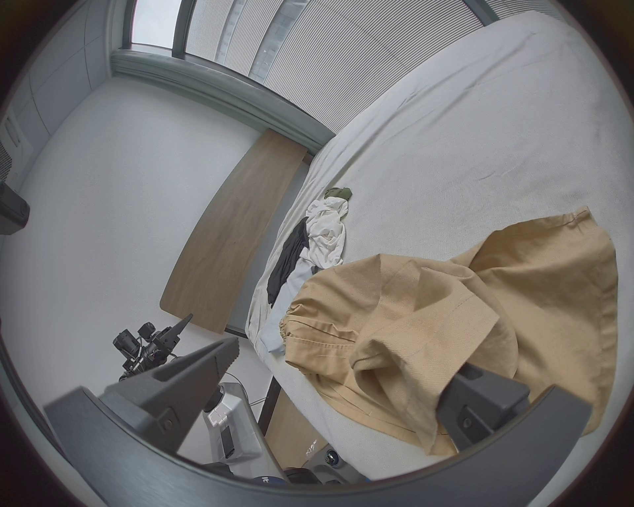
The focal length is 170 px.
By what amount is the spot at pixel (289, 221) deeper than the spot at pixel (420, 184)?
Around 65.5 cm deeper.

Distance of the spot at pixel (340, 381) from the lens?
Close to 22.7 cm.

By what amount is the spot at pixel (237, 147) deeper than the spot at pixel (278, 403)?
About 16.0 cm further away.

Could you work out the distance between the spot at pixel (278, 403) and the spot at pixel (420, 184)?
Roughly 145.4 cm.

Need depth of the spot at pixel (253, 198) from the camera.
About 104.8 cm.

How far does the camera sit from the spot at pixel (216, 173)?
The depth is 101.2 cm.

